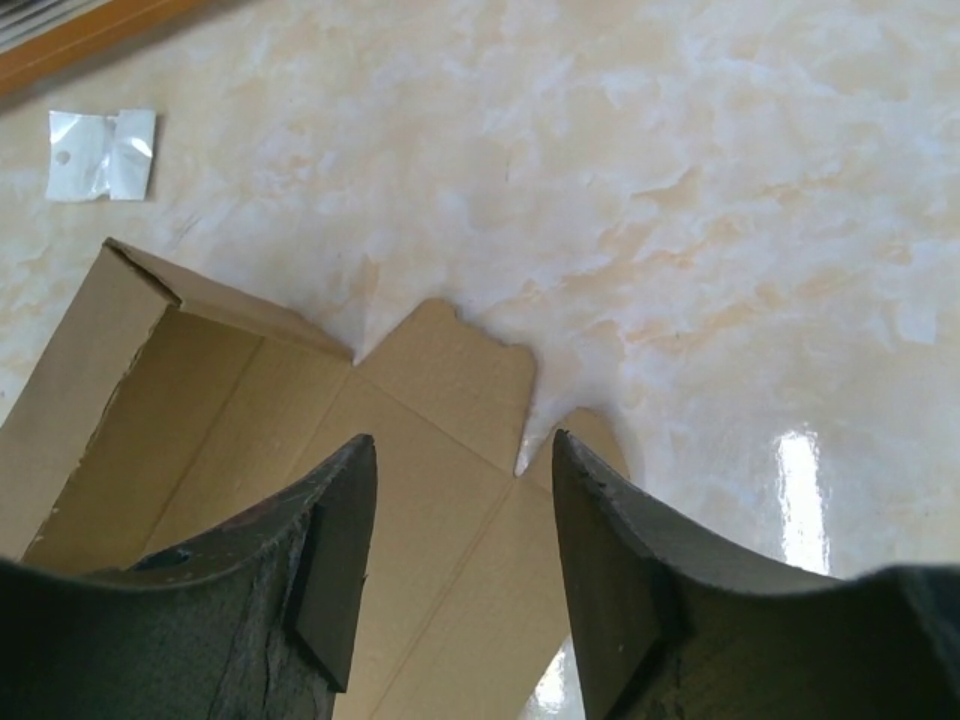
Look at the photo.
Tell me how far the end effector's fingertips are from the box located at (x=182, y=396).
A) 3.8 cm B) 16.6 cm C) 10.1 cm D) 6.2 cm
B
